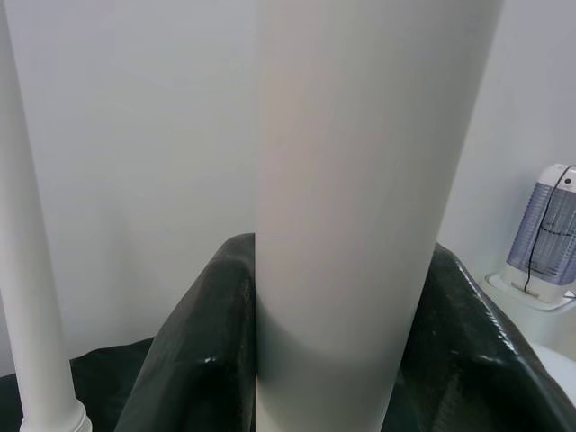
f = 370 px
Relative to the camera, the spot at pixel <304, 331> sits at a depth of 64 mm.
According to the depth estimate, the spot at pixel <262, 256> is 64 mm from the camera.
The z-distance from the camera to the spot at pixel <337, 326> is 62 mm.
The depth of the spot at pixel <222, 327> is 57 mm.
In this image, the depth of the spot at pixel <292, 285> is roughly 61 mm.
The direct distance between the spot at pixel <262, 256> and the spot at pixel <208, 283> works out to 11 mm.
